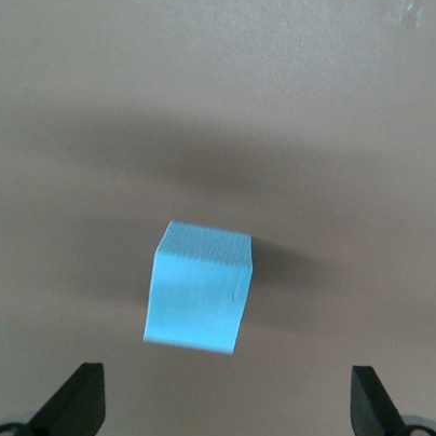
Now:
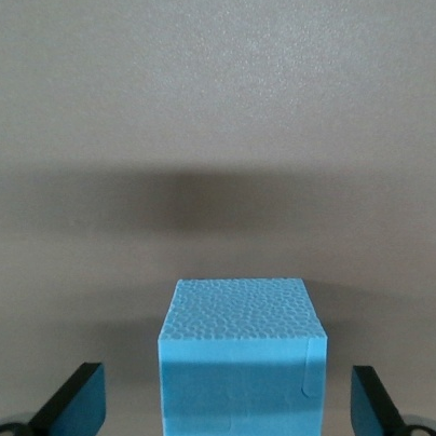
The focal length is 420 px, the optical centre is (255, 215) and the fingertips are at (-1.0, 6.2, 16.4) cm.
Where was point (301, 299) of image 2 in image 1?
[245, 247]
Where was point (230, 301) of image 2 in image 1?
[201, 240]
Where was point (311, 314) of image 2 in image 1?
[248, 256]
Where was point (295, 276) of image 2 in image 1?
[247, 232]
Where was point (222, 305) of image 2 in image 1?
[196, 242]
